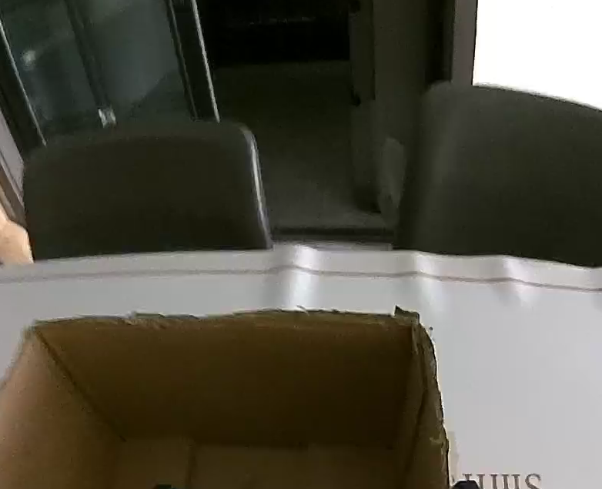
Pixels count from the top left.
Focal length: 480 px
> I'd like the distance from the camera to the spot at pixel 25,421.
Approximately 234 millimetres.
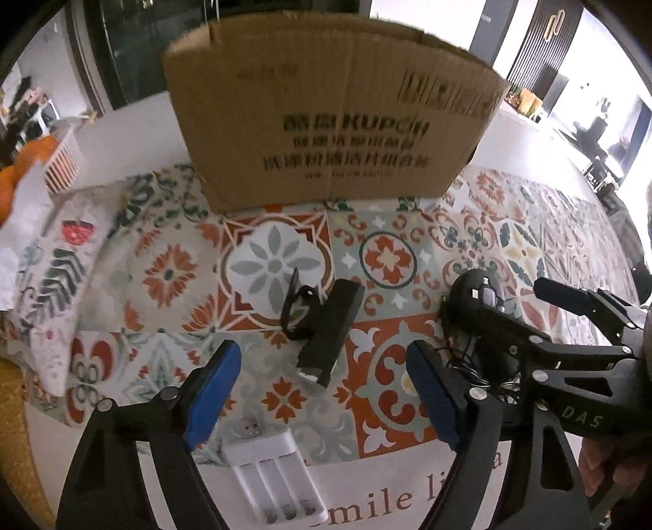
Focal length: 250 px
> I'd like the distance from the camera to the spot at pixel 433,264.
Approximately 206 millimetres.
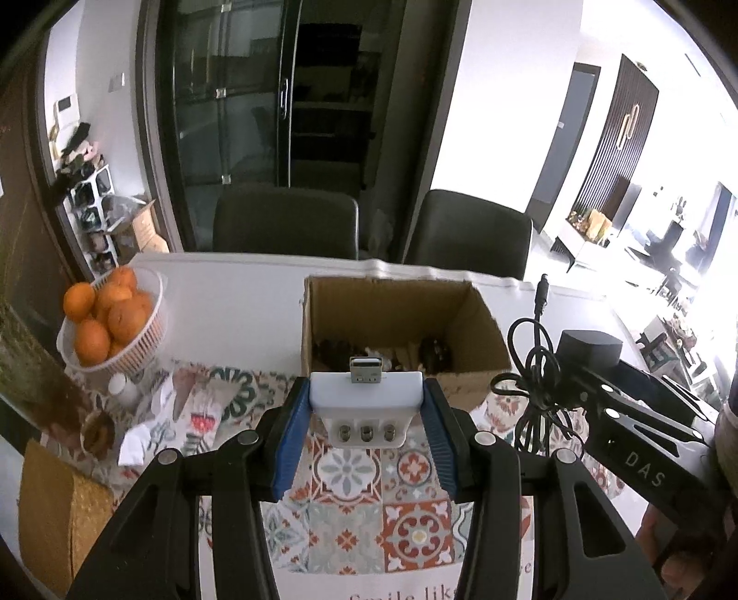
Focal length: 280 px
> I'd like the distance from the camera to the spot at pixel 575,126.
Approximately 2026 millimetres.
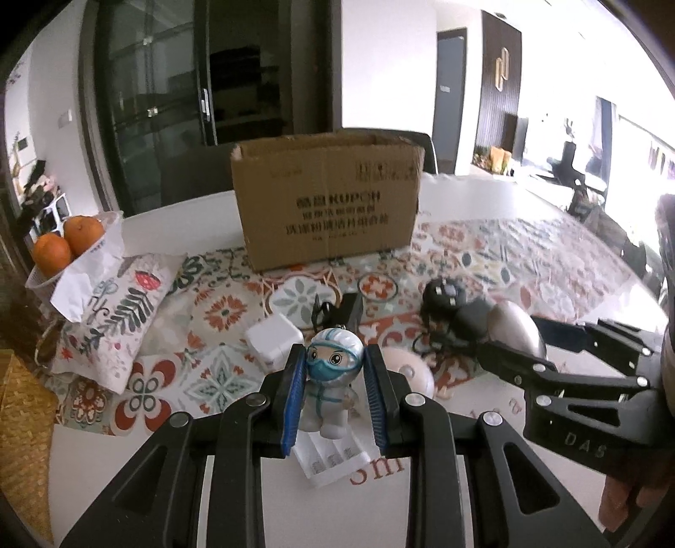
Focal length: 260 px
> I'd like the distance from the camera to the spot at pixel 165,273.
Approximately 294 millimetres.
